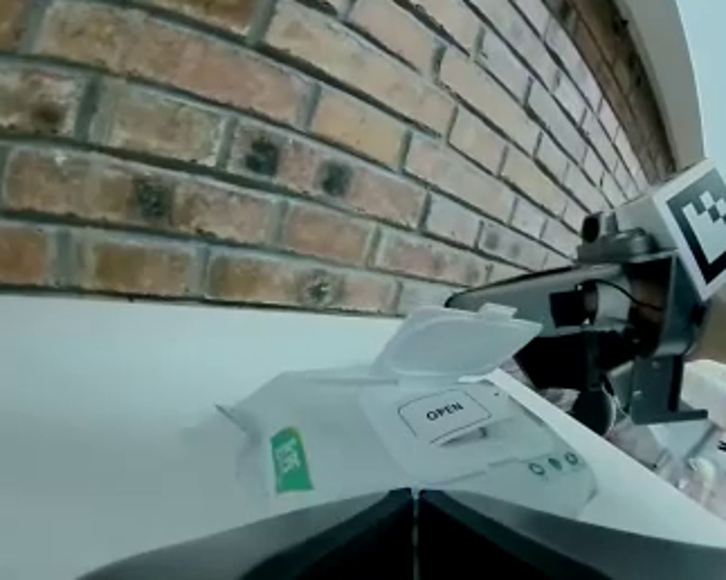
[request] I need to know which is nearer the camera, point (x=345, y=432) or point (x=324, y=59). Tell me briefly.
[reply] Point (x=345, y=432) is closest.
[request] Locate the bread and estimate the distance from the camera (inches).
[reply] I can't spot any bread.
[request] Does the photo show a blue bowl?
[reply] Nope.
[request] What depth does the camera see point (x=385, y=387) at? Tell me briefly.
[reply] Somewhere near 6 inches.
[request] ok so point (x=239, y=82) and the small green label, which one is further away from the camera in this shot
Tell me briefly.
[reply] Looks like point (x=239, y=82).
